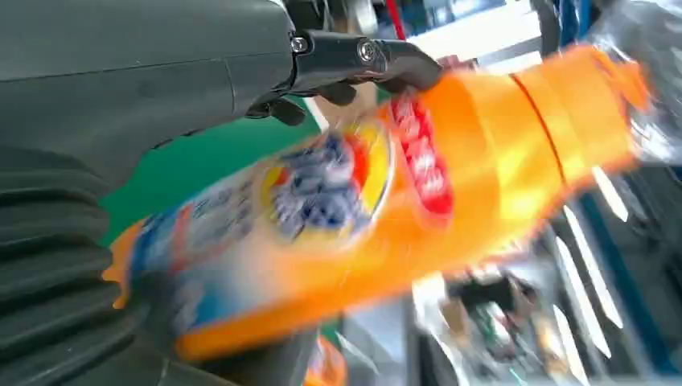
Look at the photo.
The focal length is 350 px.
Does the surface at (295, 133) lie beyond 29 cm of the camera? yes
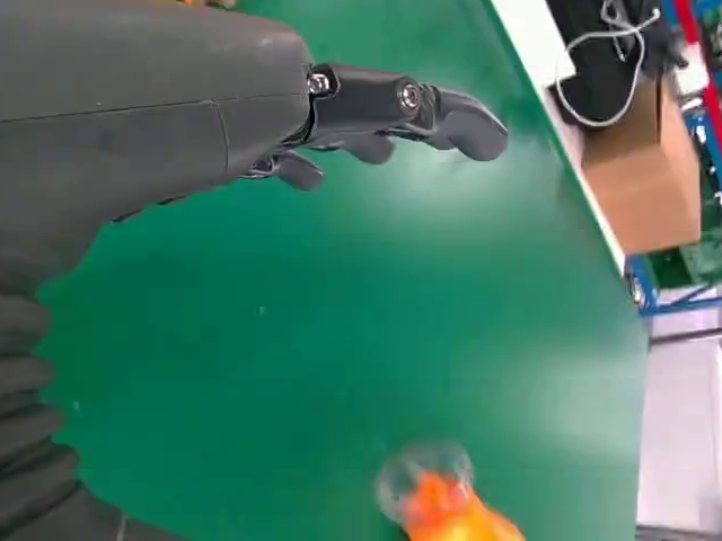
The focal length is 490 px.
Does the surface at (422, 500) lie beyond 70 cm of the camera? no
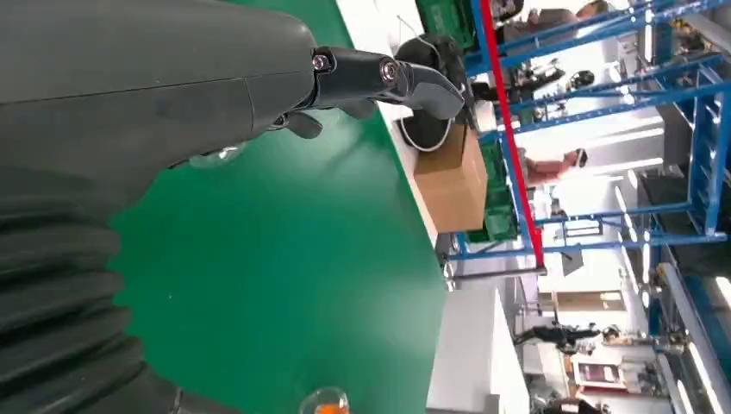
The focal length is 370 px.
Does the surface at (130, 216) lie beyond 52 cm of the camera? no
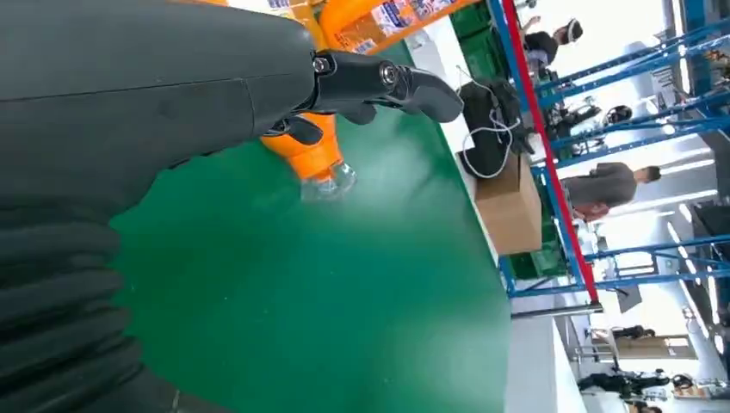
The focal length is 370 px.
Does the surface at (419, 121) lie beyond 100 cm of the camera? no
